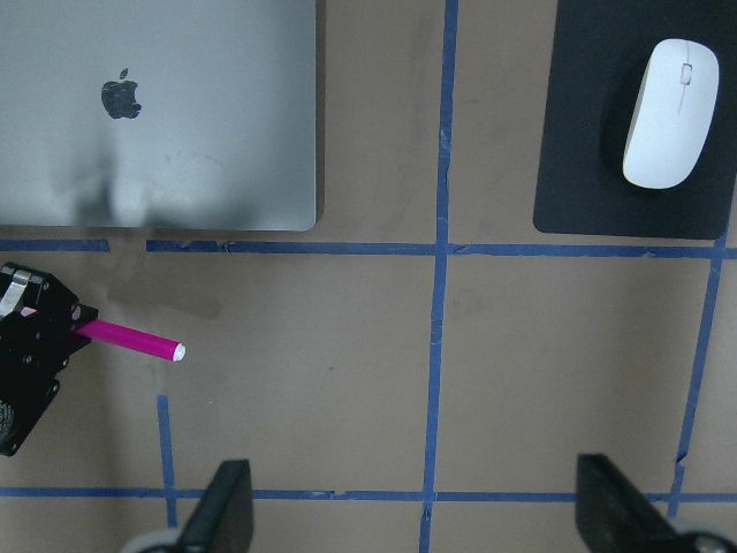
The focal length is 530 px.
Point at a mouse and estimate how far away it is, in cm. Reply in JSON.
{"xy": [676, 97], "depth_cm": 40.5}
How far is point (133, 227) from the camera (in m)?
0.447
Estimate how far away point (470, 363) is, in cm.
47.9
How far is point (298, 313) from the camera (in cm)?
46.6
